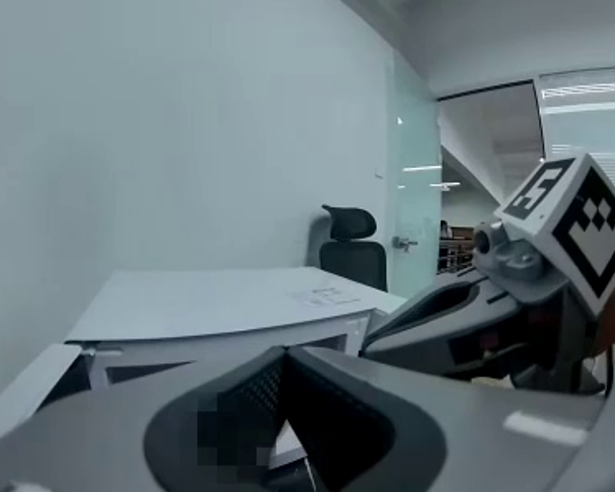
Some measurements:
From the viewpoint of this photo, the point at (411, 37) is 200.4cm away.
A string stretched from the point at (395, 282) to the point at (360, 323) would measure 144.0cm.
The estimated depth of the point at (360, 323) from the camera is 33.0cm.
The range from the camera to the point at (92, 344) is 16.6cm.
Between the point at (316, 81) and the point at (395, 282), the nearer to the camera turns out to be the point at (316, 81).
In this image, the depth of the point at (219, 15) is roughly 73.1cm.
The distance between the lens and the point at (129, 112) is 60.8cm.
